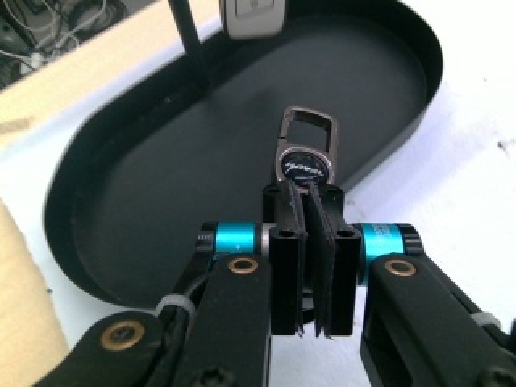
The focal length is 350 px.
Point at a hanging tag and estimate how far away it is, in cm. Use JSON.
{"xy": [247, 18], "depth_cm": 19.6}
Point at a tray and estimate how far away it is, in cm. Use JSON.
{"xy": [124, 212], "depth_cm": 24.3}
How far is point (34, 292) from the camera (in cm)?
24.1
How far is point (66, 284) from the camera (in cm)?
22.9
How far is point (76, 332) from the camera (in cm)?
21.6
